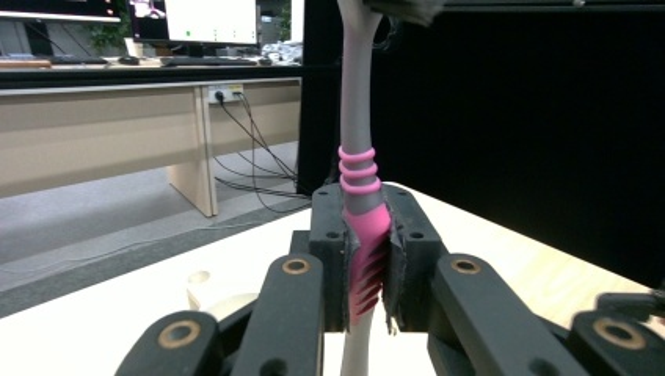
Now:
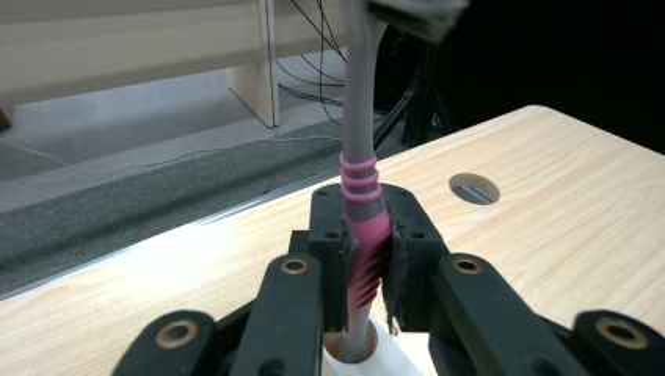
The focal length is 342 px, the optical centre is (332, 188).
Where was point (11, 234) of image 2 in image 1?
out of view
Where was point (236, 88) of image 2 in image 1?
[176, 183]
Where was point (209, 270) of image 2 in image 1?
[138, 294]
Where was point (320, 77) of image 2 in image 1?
[253, 170]
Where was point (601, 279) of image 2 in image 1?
hidden
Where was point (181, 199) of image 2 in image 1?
hidden
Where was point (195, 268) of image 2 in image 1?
[128, 294]
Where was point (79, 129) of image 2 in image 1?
[6, 230]
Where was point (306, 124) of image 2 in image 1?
[243, 212]
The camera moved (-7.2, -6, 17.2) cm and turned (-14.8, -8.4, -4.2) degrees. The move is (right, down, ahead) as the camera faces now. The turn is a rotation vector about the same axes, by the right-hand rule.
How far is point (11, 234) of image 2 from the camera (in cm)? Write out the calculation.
In image 1: out of view, so can't triangulate
Estimated depth ≈ 109.9 cm
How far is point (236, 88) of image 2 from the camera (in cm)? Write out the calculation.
In image 1: (176, 183)
Lens distortion: small
Corrected for the turn = (176, 183) rotated by (14.8, 8.4, 4.2) degrees = (232, 85)
Shift in x = 232 - 236 = -4 px, too small to triangulate
Estimated depth ≈ 184.4 cm
